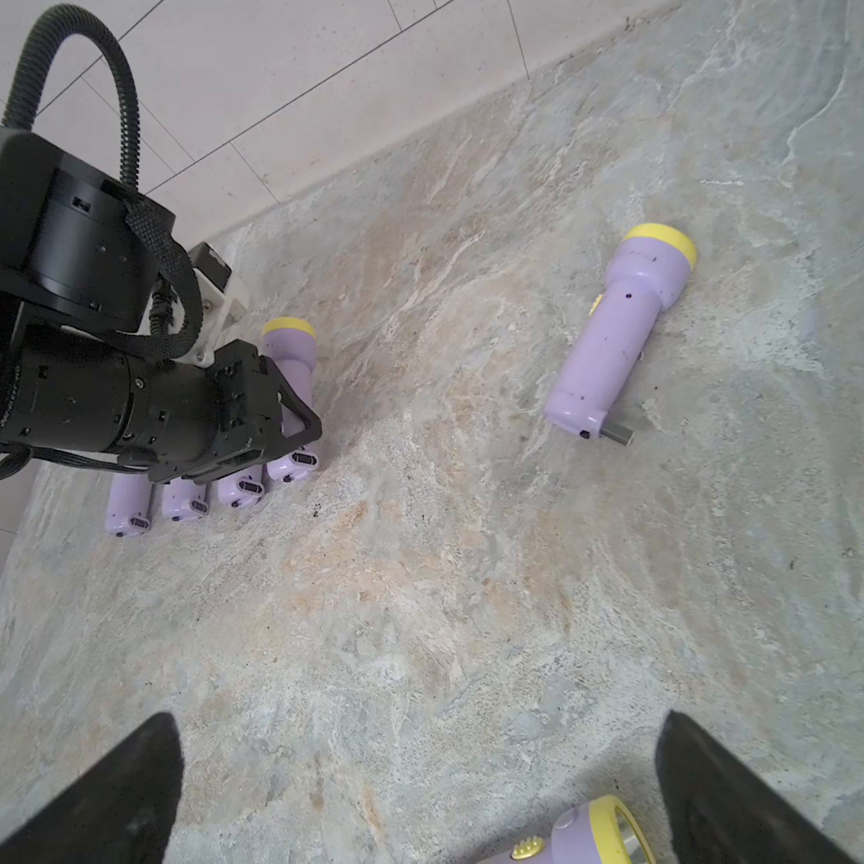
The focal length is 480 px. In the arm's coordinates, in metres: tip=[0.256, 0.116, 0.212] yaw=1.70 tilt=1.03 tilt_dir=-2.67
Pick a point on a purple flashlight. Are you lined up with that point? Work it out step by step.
Purple flashlight: pixel (656, 256)
Spot straight below the gripper: (603, 730)
Gap right in the picture ≈ 0.078 m
Gap up in the picture ≈ 0.236 m
Picture right, in the arm's axes = (cos(yaw), sin(yaw)) = (cos(1.70), sin(1.70)) = (-0.129, 0.992)
Picture up, in the arm's axes = (-sin(yaw), cos(yaw)) = (-0.992, -0.129)
Move = gap right × picture right + gap up × picture up = 0.078 × (-0.129, 0.992) + 0.236 × (-0.992, -0.129) = (-0.244, 0.047) m
Target = tip + move = (0.256, 0.116) + (-0.244, 0.047) = (0.012, 0.163) m
Length of the move = √((-0.244)² + 0.047²) = 0.248 m
Lined up (within 0.02 m)? 0.248 ≥ 0.02, so no
